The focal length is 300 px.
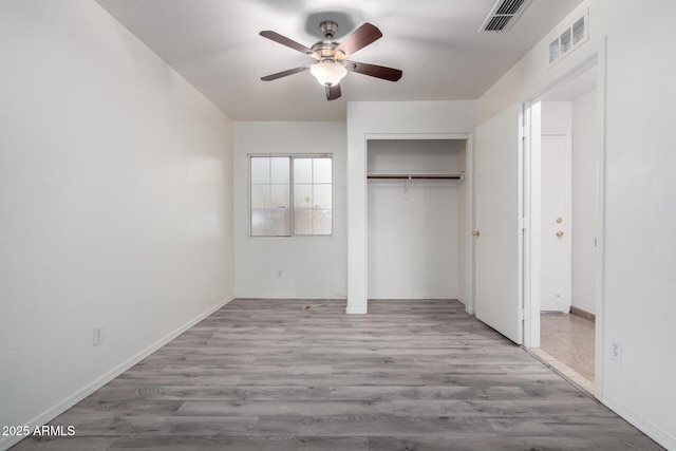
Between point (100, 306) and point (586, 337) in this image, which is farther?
point (586, 337)

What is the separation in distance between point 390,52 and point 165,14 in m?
1.74

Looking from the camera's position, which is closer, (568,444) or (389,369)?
(568,444)

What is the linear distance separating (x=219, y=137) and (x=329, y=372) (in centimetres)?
328

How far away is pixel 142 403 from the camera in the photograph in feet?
6.03

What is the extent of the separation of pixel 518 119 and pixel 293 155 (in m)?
2.94

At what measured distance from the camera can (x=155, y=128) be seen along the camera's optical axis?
2.64 meters

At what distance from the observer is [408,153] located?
4.31 metres

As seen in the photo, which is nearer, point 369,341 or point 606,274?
point 606,274

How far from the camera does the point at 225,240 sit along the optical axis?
4176 millimetres

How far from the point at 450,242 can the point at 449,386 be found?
2.57 meters

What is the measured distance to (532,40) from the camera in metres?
2.42

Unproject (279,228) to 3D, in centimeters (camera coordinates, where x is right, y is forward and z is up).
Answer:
(-90, 455, -5)

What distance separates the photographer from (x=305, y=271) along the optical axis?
4469 mm

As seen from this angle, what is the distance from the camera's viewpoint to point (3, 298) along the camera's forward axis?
1446mm

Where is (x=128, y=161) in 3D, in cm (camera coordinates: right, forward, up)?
(-162, 230, 50)

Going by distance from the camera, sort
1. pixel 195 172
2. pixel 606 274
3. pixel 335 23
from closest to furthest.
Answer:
1. pixel 606 274
2. pixel 335 23
3. pixel 195 172

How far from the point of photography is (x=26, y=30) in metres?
1.56

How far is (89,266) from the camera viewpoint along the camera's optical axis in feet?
6.35

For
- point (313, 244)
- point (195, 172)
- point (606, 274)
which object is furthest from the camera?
point (313, 244)

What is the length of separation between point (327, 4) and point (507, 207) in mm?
2319

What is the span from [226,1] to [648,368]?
3267 mm

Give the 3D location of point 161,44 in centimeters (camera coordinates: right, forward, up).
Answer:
(-148, 248, 151)
